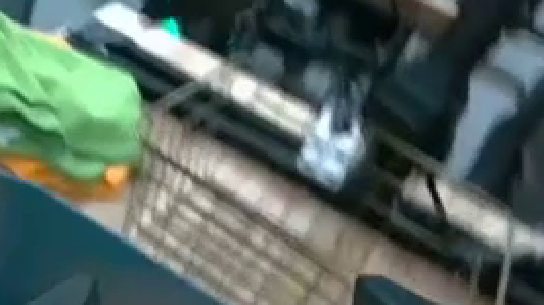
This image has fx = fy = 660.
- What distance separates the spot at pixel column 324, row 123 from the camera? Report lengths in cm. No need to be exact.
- Estimated at 84 centimetres.
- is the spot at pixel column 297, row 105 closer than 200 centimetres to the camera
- yes
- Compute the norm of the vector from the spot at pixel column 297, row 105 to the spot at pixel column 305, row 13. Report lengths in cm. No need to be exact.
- approx 193 centimetres
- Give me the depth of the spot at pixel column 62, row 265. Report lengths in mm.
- Maybe 386 millimetres.
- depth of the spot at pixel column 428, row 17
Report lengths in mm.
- The camera is 1659 millimetres from the spot at pixel column 428, row 17.
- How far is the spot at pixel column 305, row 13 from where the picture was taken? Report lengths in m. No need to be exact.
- About 2.75 metres from the camera.
